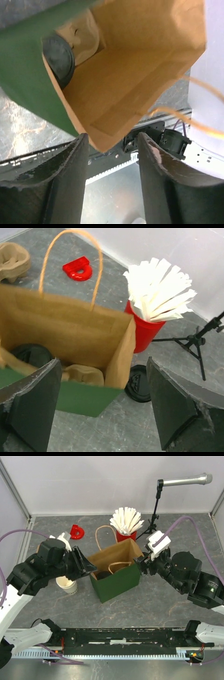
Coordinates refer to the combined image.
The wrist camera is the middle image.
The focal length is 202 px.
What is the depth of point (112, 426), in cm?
47.1
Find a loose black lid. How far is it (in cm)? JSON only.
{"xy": [137, 384], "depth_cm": 50.9}
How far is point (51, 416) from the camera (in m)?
0.12
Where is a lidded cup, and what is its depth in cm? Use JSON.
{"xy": [31, 354], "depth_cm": 38.7}
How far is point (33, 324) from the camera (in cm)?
35.5
